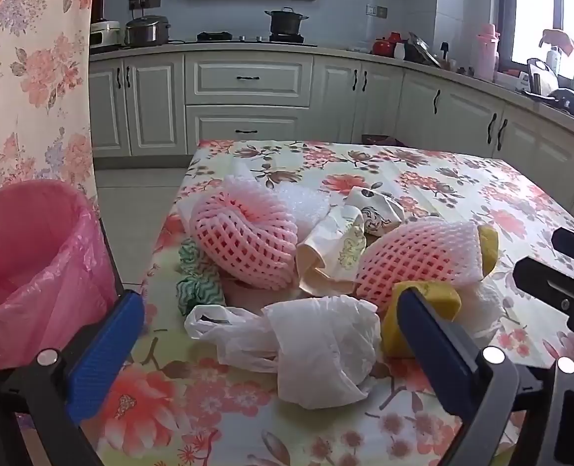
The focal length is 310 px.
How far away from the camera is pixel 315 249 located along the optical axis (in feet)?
0.860

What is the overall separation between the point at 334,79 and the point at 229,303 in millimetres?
1690

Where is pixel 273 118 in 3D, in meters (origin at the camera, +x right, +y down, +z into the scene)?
(-0.078, -0.676, 1.719)

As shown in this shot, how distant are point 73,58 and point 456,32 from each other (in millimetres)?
2191

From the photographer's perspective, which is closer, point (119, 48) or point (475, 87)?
point (475, 87)

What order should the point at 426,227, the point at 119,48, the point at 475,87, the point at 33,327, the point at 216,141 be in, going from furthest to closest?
the point at 119,48
the point at 475,87
the point at 216,141
the point at 426,227
the point at 33,327

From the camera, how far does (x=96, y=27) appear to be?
1352 millimetres

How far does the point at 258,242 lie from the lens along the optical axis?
0.774 ft

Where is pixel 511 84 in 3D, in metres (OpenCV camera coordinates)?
(1.357, -0.837, 1.289)

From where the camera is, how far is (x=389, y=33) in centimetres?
192.2

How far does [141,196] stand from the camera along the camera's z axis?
5.069 feet

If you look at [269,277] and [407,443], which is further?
[269,277]

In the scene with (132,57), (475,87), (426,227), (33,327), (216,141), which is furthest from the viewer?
(132,57)

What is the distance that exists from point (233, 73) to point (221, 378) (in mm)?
1686

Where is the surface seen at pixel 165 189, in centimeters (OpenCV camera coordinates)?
(-68.3, -23.8, 161.7)

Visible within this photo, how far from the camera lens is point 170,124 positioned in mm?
1663

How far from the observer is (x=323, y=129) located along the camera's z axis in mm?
1795

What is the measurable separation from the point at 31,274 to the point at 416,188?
61.3cm

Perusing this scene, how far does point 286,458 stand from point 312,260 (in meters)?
0.167

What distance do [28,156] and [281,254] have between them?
0.480 meters

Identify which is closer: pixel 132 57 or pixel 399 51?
pixel 132 57

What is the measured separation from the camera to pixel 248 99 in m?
1.638

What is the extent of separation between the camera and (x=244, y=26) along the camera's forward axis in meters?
1.785
